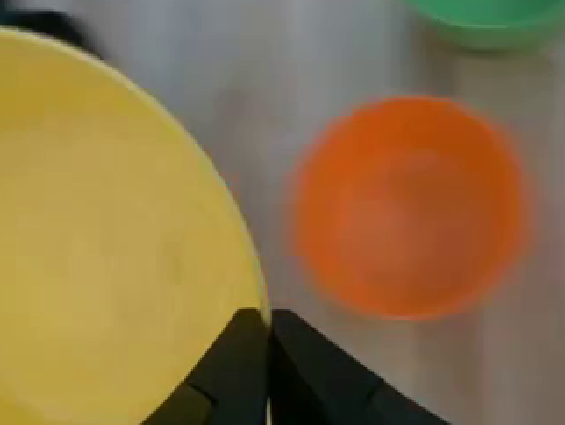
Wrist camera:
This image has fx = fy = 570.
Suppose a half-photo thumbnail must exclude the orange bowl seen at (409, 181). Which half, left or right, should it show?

left

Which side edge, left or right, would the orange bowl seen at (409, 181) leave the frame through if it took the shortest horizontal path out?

right

